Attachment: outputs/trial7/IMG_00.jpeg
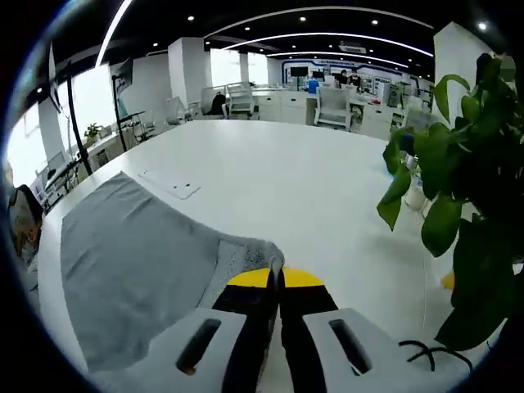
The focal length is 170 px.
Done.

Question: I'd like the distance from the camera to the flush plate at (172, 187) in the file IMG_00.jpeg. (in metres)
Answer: 0.370 metres

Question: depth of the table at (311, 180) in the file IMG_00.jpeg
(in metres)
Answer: 0.367 metres

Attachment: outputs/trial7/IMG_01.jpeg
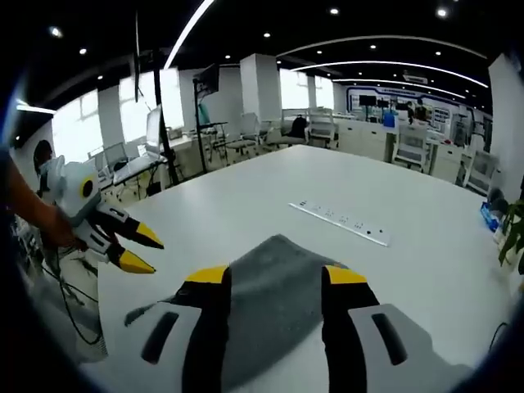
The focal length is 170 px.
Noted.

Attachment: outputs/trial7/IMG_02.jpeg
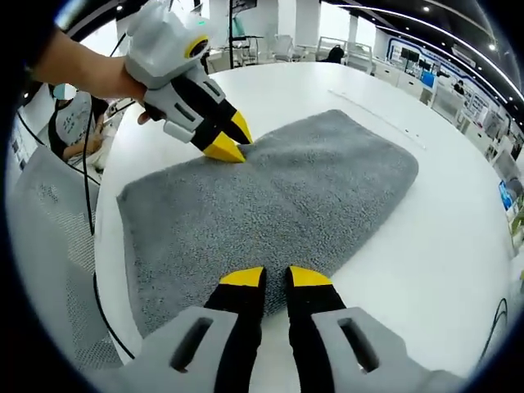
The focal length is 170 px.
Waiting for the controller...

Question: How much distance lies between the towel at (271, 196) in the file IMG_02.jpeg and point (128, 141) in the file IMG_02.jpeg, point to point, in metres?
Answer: 0.348 metres

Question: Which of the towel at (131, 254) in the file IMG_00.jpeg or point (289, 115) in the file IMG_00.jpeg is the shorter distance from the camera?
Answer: the towel at (131, 254) in the file IMG_00.jpeg

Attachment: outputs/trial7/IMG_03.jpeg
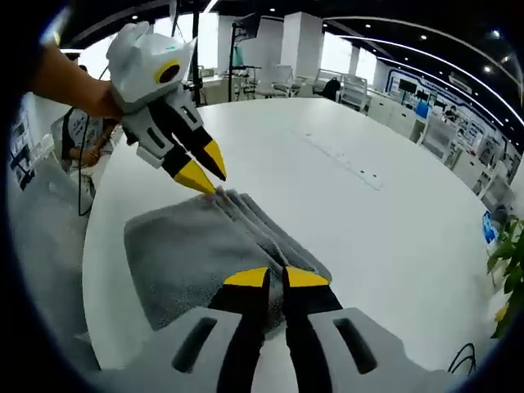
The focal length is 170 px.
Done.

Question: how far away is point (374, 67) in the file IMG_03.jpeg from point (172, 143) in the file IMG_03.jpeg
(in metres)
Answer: 7.595 metres

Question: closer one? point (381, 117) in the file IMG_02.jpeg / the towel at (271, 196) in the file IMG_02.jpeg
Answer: the towel at (271, 196) in the file IMG_02.jpeg

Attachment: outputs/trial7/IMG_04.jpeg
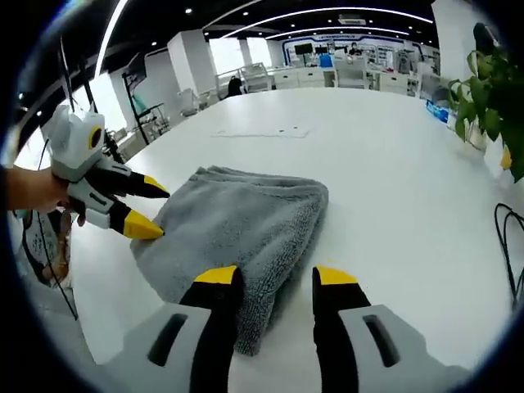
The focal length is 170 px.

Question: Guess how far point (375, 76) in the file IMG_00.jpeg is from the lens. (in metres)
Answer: 4.648 metres

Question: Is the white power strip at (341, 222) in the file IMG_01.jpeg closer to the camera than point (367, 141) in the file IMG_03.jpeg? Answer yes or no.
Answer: yes

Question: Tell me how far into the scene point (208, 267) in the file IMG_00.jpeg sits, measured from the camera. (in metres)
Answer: 0.205 metres

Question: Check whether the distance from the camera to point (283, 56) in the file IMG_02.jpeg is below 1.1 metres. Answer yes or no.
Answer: no

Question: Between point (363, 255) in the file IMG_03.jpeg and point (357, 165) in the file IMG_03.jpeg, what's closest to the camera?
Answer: point (363, 255) in the file IMG_03.jpeg

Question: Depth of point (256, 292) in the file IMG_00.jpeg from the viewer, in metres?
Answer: 0.080 metres

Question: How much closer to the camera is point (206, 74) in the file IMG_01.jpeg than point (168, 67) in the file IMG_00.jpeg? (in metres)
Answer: 1.905 metres

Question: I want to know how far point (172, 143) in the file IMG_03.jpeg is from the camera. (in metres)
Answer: 0.159 metres

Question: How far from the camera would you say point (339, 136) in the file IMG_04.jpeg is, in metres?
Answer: 0.308 metres

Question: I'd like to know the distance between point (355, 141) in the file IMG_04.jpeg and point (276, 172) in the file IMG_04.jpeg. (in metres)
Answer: 0.165 metres

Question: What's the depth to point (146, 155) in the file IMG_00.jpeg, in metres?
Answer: 0.588 metres

